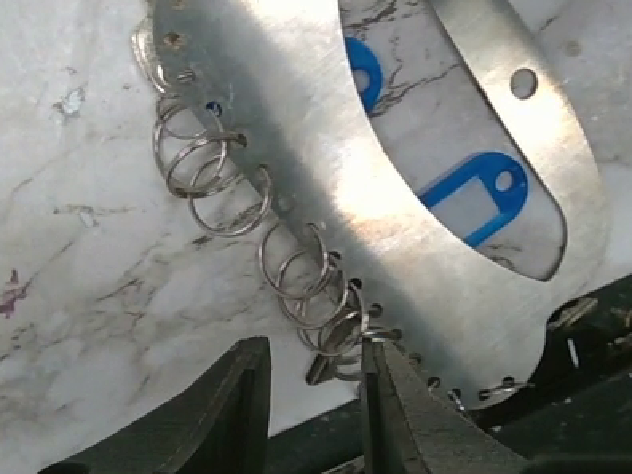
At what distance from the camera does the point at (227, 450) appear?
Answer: 9.5 centimetres
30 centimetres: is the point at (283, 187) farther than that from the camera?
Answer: no
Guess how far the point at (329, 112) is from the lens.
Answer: 17.0 centimetres
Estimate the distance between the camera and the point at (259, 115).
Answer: 17.1 centimetres
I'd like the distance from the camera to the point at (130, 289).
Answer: 18.3 centimetres
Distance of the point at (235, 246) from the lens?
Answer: 18.1 centimetres
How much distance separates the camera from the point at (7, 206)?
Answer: 17.5 centimetres
